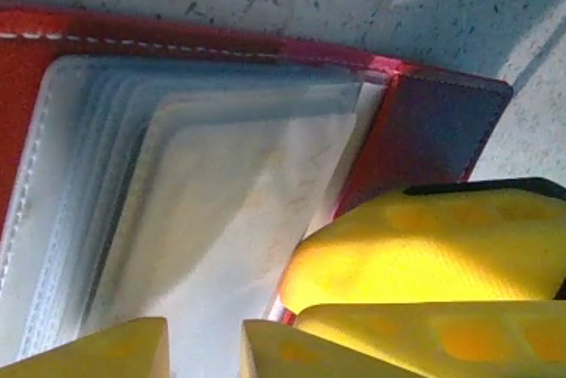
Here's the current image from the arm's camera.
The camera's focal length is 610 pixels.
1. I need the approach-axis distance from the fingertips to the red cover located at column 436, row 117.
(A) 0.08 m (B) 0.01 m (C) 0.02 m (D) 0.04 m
A
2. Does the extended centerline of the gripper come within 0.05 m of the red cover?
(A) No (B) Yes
A
